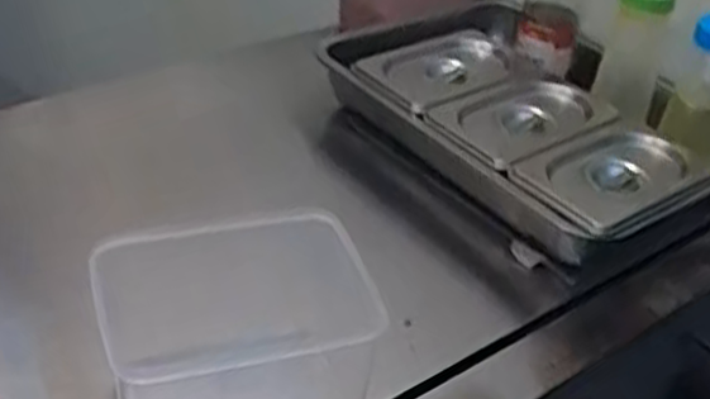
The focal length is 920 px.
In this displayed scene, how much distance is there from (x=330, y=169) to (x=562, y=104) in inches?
8.85

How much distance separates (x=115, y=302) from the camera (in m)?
0.60

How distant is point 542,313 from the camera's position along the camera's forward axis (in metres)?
0.73

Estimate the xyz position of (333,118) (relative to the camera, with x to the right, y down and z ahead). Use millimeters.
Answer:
(-22, -81, 919)

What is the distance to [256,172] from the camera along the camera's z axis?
0.96m

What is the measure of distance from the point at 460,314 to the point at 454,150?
0.15 m

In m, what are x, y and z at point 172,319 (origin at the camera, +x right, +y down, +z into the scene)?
(-0.125, 0.082, 0.630)

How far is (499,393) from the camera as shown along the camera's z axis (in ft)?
2.15

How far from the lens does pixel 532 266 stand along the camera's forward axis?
0.76 metres

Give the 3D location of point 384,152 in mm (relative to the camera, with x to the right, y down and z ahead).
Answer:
(27, -43, 837)

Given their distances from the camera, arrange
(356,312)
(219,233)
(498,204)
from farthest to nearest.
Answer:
(498,204) → (356,312) → (219,233)

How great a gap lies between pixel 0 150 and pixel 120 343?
0.979 ft

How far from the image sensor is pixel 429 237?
2.572 feet

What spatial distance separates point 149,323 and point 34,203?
33.7cm

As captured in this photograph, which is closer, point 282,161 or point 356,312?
point 356,312

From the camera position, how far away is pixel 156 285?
2.010 feet

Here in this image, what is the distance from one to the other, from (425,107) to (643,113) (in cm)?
22.3

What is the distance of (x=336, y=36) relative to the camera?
0.95m

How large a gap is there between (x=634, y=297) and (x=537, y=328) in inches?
4.47

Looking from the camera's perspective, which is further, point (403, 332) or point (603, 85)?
point (603, 85)

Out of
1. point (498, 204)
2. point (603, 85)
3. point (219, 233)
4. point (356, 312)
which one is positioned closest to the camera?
point (219, 233)

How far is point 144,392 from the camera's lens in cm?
58.3

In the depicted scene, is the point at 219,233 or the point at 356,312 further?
the point at 356,312
